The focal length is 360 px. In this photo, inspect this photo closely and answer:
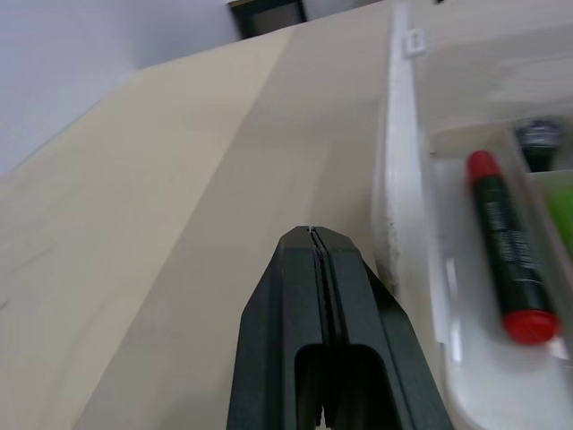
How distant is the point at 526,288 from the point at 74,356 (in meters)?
0.238

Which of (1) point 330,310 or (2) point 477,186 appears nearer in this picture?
(1) point 330,310

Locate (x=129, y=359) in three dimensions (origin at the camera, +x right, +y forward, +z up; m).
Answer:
(-0.089, 0.199, -0.082)

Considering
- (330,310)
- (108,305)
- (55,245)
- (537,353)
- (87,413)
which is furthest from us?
(55,245)

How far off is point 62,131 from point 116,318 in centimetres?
48.3

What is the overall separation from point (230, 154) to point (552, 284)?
0.886 feet

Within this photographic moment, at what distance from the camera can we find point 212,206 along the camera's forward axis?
283 mm

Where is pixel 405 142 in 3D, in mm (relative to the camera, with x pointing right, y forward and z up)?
(32, 94, 20)

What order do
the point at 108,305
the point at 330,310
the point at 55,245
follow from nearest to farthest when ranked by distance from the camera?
the point at 330,310
the point at 108,305
the point at 55,245

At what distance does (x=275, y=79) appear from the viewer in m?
0.455

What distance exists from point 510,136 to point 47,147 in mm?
631

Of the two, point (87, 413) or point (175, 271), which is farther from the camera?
point (175, 271)

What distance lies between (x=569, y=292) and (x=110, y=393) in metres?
0.219

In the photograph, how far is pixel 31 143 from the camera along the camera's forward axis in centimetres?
51.5

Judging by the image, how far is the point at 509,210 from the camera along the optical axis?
0.164 metres

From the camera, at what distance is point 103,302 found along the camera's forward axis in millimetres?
239

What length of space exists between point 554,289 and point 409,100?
0.334ft

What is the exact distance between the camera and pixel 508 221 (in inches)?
6.27

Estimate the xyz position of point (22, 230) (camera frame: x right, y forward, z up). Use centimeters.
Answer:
(-26.9, 35.6, -1.5)

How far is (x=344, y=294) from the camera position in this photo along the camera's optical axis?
6.3 centimetres

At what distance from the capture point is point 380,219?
8.3 cm

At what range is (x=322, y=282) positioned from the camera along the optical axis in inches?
2.70

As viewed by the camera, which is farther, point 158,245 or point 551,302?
point 158,245
